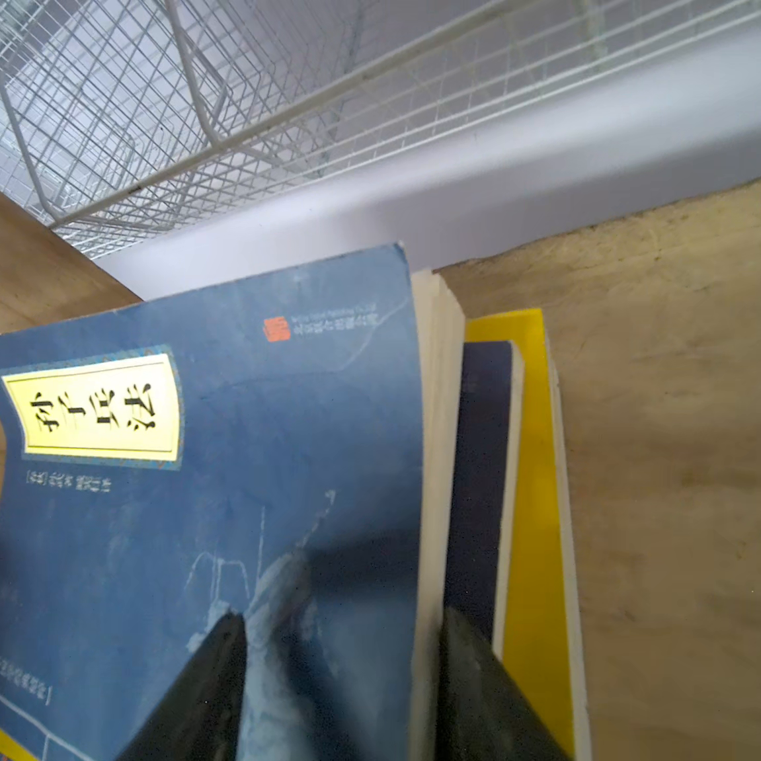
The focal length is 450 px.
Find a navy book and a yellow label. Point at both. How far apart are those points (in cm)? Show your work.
Navy book: at (211, 420), depth: about 12.6 cm
Yellow label: at (97, 408), depth: about 15.3 cm
Difference across the image: about 4.7 cm
Depth difference = 15.3 - 12.6 = 2.7 cm
Distance = sqrt(difference across the image^2 + depth difference^2) = sqrt(4.7^2 + 2.7^2) = 5.4 cm
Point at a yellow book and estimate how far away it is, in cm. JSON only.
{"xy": [542, 656], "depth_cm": 9.2}
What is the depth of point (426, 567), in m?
0.088
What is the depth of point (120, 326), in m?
0.141
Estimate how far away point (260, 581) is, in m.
0.106
